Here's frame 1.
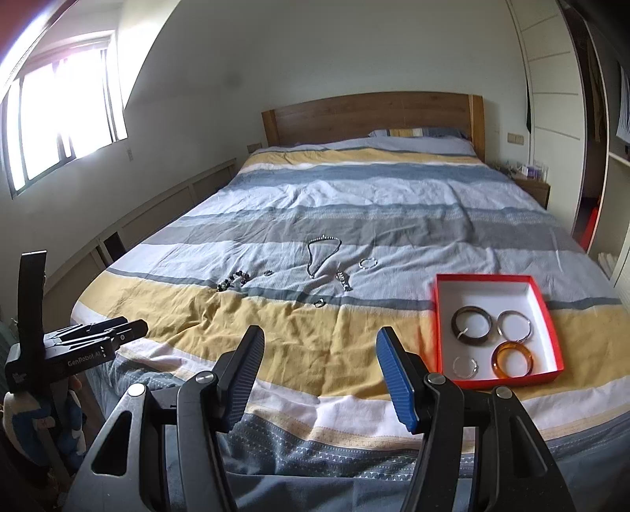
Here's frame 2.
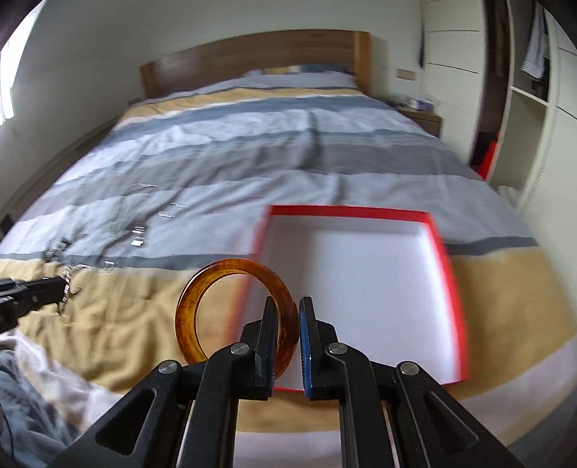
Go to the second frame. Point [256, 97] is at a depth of 1.153 m.
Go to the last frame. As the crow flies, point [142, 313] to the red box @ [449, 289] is 0.345 m.
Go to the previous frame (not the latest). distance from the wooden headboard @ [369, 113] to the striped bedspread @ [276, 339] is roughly 1.862 m
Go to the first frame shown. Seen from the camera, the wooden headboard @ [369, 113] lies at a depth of 1.604 m.
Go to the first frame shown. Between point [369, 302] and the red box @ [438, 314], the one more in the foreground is the red box @ [438, 314].
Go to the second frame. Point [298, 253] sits 0.281 m from the camera.
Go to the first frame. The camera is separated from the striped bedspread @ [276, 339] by 0.385 m.
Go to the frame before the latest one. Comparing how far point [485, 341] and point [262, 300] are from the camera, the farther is point [262, 300].
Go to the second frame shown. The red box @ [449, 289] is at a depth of 0.195 m.
